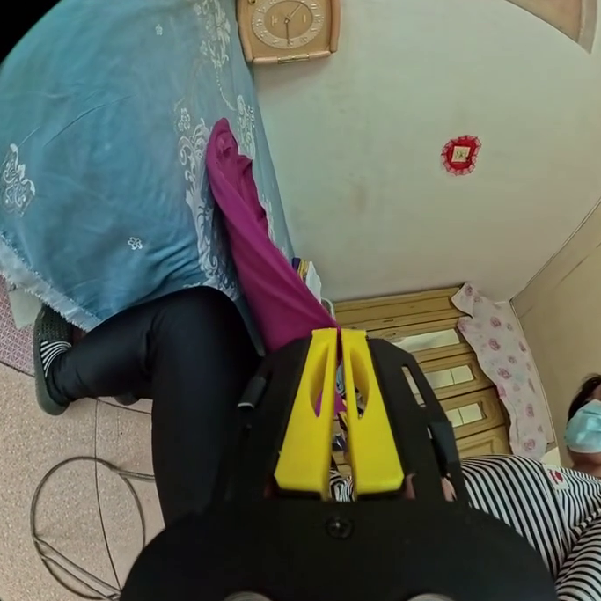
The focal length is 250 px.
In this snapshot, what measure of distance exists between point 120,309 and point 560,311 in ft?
12.763

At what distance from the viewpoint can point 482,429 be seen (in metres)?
1.735

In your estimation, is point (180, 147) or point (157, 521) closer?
point (180, 147)

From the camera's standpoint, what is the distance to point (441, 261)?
2.252m

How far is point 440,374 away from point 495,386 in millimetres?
652

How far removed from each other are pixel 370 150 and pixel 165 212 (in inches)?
54.88

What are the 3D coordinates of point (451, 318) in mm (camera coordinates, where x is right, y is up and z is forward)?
(1678, -163, 2397)

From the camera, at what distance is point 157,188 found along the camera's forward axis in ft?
1.055

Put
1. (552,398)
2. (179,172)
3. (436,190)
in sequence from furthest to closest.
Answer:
(552,398)
(436,190)
(179,172)

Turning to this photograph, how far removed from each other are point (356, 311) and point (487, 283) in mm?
1804

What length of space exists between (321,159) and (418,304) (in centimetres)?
191.1

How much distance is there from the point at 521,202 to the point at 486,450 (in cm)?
234.4

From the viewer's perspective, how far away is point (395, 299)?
265.1cm

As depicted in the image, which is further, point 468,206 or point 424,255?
point 424,255

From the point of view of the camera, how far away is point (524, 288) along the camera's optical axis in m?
2.640

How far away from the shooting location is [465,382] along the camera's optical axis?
203.7cm

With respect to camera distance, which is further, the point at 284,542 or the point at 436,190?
the point at 436,190

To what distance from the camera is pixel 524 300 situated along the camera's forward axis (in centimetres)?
262.9

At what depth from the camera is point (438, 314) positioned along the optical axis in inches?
96.71

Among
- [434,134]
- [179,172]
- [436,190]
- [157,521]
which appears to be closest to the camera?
[179,172]

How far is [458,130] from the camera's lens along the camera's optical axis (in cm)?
115.2

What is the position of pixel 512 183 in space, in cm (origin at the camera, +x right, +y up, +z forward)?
(161.5, 102.8, 138.8)

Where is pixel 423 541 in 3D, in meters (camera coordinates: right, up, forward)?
(0.025, -0.052, 0.032)
